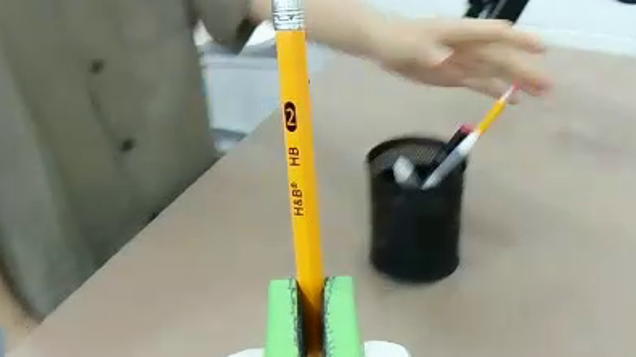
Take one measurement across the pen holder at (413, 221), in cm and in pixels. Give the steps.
Physical size ≈ 12.2 cm
Opposite edges: (415, 137), (415, 282)
Apparent size = 282 - 137 = 145 px
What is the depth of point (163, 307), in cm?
47.5
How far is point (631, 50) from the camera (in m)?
1.55
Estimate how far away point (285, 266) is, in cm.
50.6
